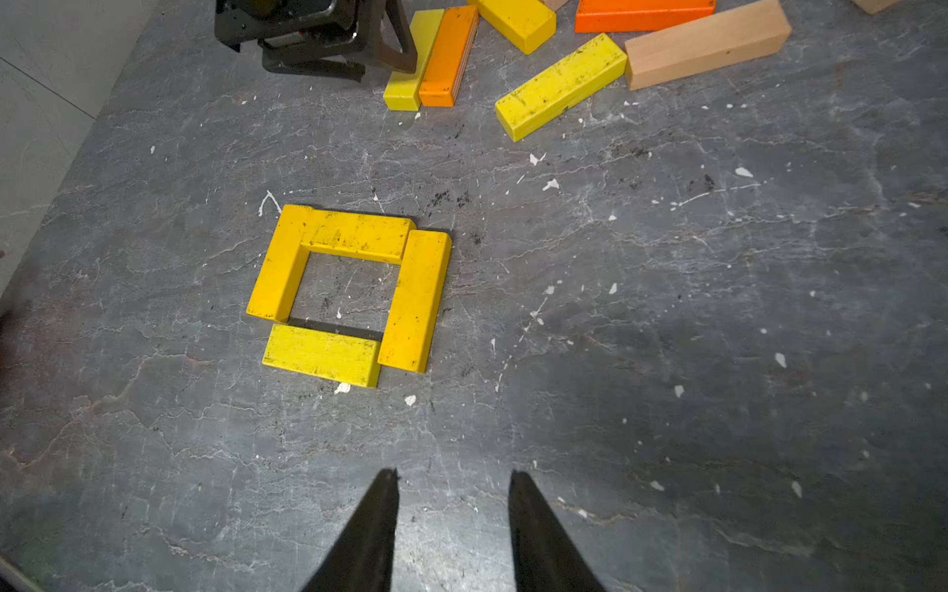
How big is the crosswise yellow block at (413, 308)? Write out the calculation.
Physical size ≈ 8.8 cm
Edges: (400, 368), (430, 231)
Size in the image = √((430 - 400)² + (368 - 231)²) = 140 px
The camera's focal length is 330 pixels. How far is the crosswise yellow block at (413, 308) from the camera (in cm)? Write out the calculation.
Depth = focal length · physical size / size in the image = 330 · 8.8 / 140 = 20.7 cm
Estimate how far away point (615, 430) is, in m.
0.182
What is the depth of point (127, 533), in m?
0.248
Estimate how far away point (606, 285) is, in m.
0.204
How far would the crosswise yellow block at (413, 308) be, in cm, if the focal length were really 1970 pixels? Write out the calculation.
Depth = focal length · physical size / size in the image = 1970 · 8.8 / 140 = 123.8 cm
